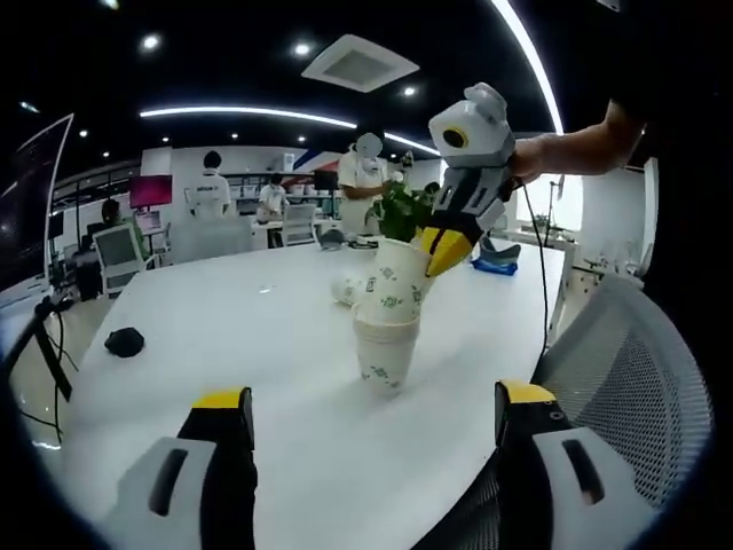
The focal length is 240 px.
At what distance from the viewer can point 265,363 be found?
1.007ft

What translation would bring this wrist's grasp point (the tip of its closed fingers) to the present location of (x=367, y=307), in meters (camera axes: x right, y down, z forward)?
(-0.002, -0.017, 0.109)

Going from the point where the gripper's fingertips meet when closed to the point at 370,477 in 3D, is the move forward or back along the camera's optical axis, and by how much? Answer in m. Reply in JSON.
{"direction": "forward", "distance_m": 0.029}

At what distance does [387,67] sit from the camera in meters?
1.828

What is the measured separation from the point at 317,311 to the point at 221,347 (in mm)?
213

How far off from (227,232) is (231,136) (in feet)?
14.378

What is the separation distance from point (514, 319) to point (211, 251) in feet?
3.963

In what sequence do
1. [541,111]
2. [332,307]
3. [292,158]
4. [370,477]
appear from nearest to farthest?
[370,477]
[332,307]
[541,111]
[292,158]

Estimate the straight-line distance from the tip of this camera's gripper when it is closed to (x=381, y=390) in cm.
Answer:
15.2

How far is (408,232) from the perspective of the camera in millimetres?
898

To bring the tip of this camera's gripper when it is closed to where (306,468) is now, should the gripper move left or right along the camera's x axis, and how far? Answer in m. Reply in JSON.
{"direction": "left", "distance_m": 0.055}

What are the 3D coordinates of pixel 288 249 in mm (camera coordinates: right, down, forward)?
(-427, -123, 1187)

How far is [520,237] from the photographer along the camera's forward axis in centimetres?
304.9

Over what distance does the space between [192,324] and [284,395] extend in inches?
11.50

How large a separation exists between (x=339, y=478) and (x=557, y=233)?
145.36 inches

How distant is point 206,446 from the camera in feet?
0.160

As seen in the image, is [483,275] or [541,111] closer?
[483,275]

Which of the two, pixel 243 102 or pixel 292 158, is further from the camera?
pixel 292 158

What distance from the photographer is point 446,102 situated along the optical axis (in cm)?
326.5

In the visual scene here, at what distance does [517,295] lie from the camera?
579 millimetres

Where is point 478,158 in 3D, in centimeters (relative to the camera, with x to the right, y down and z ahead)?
(10.4, -11.2, 20.2)

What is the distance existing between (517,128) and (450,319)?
17.168 ft

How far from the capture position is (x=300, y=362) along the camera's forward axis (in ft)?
1.043

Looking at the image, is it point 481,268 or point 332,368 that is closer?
point 332,368

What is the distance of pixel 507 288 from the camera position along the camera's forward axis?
0.634 meters

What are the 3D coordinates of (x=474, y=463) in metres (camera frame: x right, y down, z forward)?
(0.095, 0.175, 0.157)

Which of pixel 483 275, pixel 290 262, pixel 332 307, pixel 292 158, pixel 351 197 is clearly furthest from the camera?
pixel 292 158
